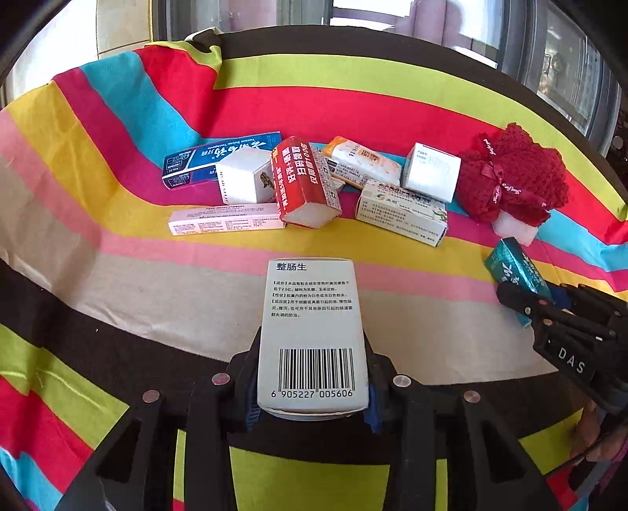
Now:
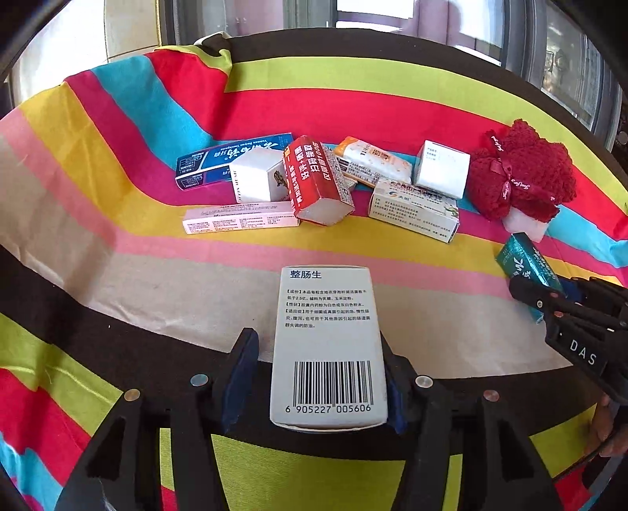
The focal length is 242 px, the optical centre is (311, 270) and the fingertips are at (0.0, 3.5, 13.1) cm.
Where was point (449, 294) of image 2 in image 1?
[435, 299]
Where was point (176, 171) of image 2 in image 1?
[163, 170]
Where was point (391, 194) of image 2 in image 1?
[378, 197]
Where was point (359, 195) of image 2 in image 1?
[346, 196]
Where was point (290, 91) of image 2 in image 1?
[281, 89]
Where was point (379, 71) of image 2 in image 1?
[373, 71]
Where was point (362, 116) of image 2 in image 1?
[354, 115]
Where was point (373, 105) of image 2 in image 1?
[365, 105]
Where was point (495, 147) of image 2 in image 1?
[487, 150]
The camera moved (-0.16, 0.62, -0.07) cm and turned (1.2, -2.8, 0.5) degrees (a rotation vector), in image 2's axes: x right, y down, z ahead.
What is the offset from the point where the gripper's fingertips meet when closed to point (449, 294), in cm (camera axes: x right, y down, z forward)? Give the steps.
In image 1: (435, 299)
Lens distortion: noticeable, but triangulation still works here
Corrected for the turn = (435, 299) rotated by (-1.2, 2.8, -0.5) degrees = (451, 304)
Disparity in y = 304 - 294 = 10 px
Pixels from centre = 304 - 270 = 34 px
Depth = (focal length * move down - pixels from centre * move ahead) / disparity = (242 * 0.62 - 34 * (-0.07)) / 10 = (150.04 - (-2.38)) / 10 = 152.42 / 10 = 15.2 cm
Right of the camera: about 9.9 cm
Down from the camera: about 1.7 cm
From the fingertips = (right, down, depth) - fingertips = (9.9, 1.7, 15.2) - (0.0, 3.5, 13.1) = (9.9, -1.8, 2.1) cm
Is that point where the fingertips would close? no
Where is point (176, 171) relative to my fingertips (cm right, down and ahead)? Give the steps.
In image 1: (163, 170)
Lens distortion: too large to triangulate
Depth by eye: about 21.2 cm
Right of the camera: about -14.2 cm
Down from the camera: about -10.4 cm
From the fingertips = (right, down, depth) - fingertips = (-14.2, -10.4, 21.2) - (0.0, 3.5, 13.1) = (-14.2, -13.9, 8.1) cm
Is that point where the fingertips would close? no
